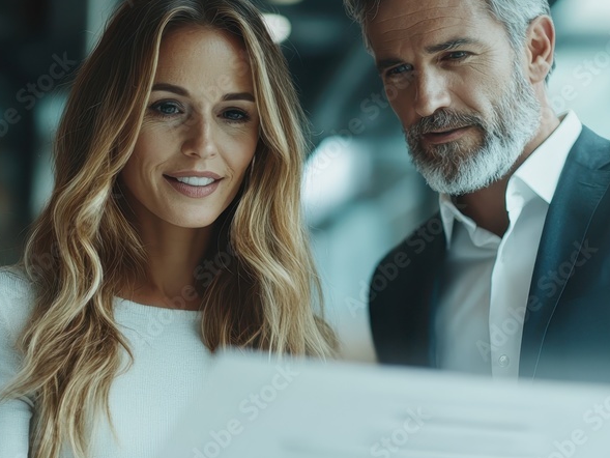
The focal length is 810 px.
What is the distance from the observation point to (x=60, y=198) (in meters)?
1.44

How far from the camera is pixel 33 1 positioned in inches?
110

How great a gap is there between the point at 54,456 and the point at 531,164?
1.00 meters

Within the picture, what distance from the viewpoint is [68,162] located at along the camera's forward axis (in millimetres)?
1497

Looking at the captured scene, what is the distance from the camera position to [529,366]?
1438mm

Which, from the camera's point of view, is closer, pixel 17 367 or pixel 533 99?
pixel 17 367

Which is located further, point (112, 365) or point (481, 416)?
point (112, 365)

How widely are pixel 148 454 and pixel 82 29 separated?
6.25 ft

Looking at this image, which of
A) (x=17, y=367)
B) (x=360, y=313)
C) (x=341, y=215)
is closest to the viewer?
(x=17, y=367)

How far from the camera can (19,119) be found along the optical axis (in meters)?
2.79

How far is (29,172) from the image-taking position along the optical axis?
9.17 feet

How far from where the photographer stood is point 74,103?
1518mm

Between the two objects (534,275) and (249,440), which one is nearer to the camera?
(249,440)

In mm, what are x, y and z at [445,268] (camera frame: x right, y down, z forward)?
(296, 84, 1717)

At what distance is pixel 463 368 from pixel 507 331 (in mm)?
149

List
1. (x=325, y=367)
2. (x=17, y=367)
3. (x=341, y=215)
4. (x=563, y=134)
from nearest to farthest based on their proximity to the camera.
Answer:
(x=325, y=367) → (x=17, y=367) → (x=563, y=134) → (x=341, y=215)

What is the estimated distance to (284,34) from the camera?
3.00m

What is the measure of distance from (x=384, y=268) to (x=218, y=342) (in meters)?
0.54

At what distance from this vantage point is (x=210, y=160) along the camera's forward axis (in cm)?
142

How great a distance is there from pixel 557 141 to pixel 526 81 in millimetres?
134

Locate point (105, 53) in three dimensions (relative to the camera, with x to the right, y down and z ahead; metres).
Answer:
(-0.37, -0.33, 1.51)

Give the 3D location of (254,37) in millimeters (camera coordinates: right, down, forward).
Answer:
(-92, -346, 1475)

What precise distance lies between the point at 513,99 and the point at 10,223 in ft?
6.09
